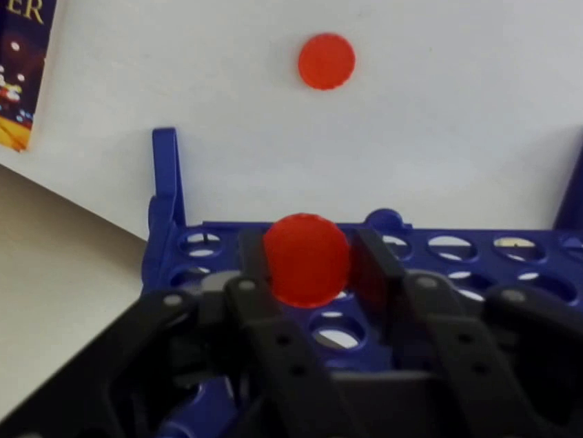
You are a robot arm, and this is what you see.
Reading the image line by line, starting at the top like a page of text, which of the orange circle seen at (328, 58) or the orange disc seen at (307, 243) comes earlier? the orange circle
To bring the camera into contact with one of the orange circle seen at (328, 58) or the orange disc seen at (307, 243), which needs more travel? the orange circle
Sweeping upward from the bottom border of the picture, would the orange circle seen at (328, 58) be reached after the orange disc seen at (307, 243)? yes
